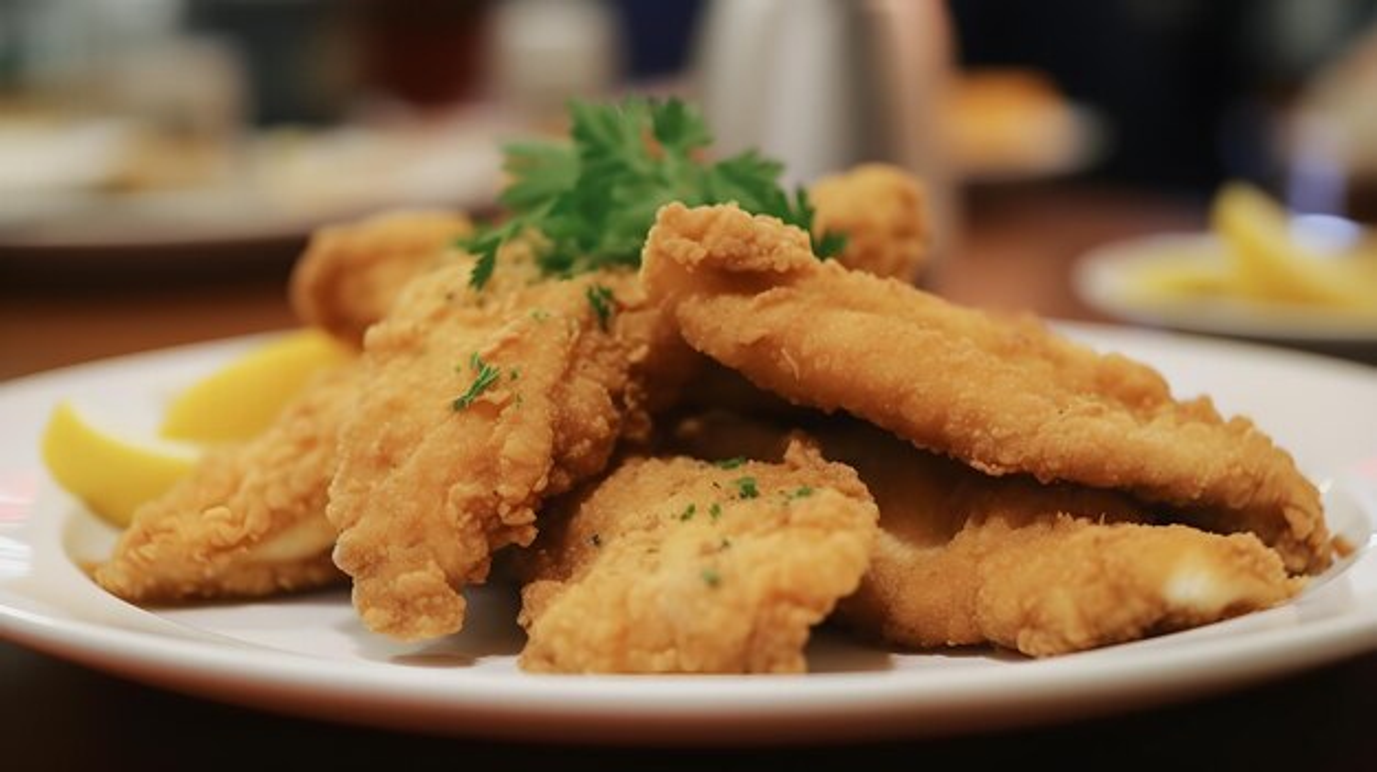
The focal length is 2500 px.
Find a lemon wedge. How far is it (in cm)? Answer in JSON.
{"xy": [249, 390], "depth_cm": 54.2}
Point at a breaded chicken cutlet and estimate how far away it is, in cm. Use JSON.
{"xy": [966, 377], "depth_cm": 42.9}
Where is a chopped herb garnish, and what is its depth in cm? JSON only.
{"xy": [625, 185], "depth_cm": 48.5}
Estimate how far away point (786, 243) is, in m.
0.437
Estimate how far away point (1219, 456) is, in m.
0.425
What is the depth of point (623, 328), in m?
0.456
